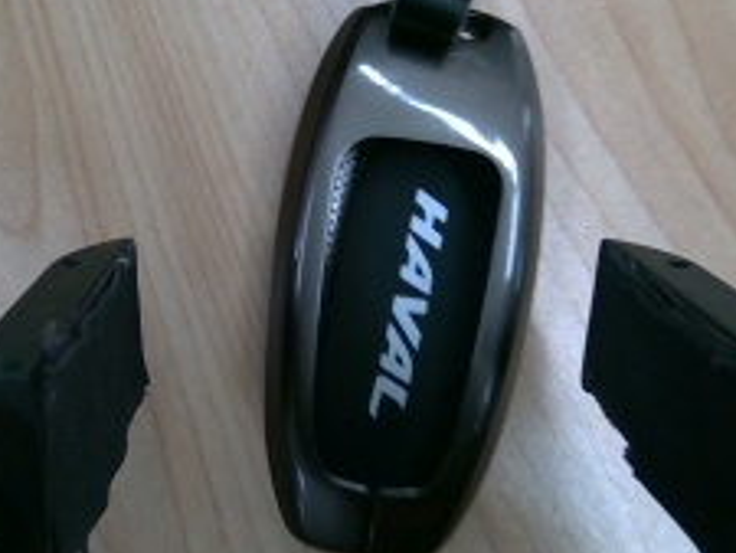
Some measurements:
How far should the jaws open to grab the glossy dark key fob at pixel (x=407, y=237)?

3.9 centimetres.

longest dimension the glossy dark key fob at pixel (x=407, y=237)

7.8 centimetres.

